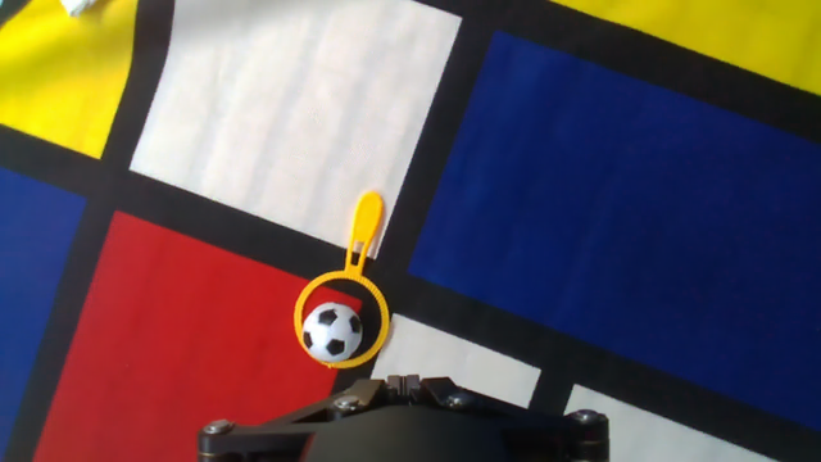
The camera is 36 cm above the table.
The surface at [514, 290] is 0 cm above the table.
